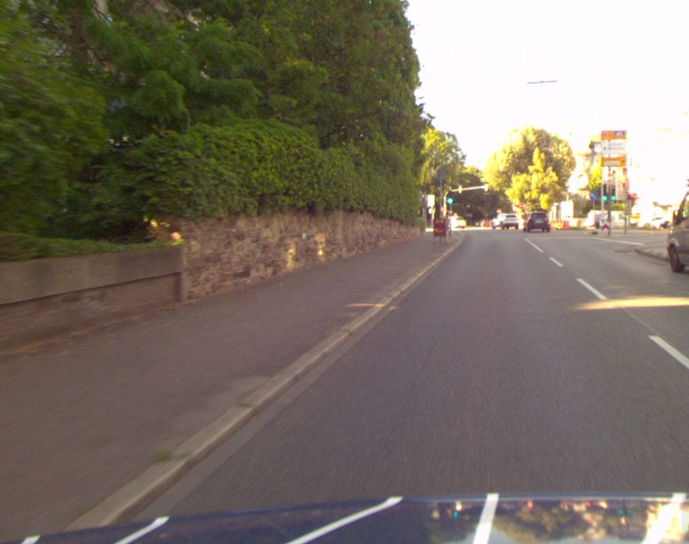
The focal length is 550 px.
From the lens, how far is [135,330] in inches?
333

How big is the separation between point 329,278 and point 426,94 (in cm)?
3451

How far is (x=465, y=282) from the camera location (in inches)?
518

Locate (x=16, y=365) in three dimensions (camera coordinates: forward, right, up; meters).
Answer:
(6.89, -3.15, -0.90)

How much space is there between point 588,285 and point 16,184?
9642mm

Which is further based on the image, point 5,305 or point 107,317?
point 107,317

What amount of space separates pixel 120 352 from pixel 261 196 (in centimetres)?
508

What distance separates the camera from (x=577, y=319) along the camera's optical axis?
7.83 meters

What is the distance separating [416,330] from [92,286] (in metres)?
4.06

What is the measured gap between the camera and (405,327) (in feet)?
27.8

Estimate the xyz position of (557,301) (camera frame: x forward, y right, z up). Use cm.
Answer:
(949, 390, -56)

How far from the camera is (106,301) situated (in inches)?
321

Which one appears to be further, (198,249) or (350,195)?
(350,195)

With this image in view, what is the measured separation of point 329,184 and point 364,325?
739cm

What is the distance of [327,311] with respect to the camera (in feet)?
31.8

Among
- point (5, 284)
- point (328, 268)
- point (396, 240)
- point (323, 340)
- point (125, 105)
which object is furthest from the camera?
point (396, 240)

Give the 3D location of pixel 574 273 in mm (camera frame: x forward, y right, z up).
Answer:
(13229, 5907, -104)

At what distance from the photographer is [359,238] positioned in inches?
785

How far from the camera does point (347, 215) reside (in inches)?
726

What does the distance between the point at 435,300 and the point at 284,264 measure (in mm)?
4143

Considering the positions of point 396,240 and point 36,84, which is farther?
point 396,240

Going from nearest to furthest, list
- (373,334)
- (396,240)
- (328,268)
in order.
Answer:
(373,334)
(328,268)
(396,240)

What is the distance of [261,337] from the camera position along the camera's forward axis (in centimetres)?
789
